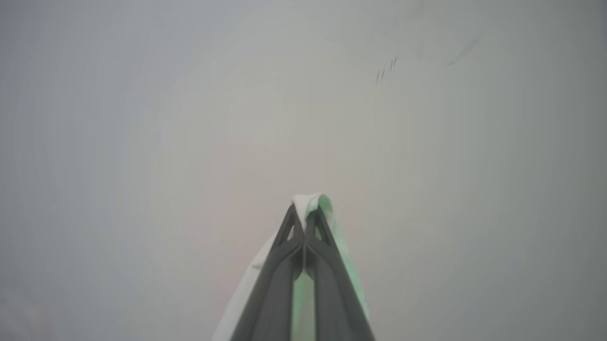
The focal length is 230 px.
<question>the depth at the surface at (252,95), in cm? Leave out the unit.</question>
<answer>38.8</answer>
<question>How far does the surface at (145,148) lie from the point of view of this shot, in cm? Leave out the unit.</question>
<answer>41.0</answer>
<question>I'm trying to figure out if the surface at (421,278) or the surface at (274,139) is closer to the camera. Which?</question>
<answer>surface at (421,278)</answer>
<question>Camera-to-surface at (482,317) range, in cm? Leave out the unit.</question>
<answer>28.6</answer>
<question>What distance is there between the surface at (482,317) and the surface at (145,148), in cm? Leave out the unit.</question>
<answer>56.1</answer>
